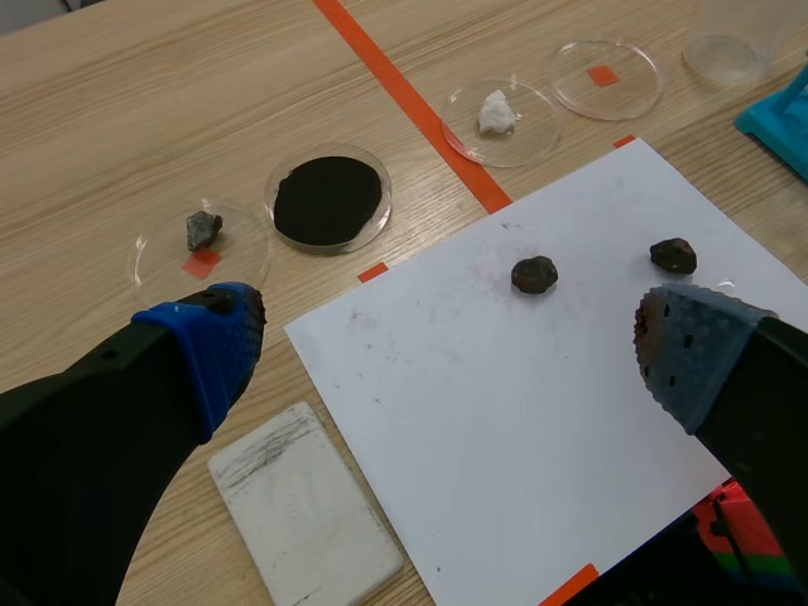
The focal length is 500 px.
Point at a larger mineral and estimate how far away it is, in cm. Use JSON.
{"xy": [203, 226], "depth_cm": 32.3}
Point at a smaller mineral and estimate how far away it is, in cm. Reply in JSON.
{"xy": [534, 274], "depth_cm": 30.5}
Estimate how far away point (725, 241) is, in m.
0.334
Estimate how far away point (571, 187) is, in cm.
35.5
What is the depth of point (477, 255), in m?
0.331
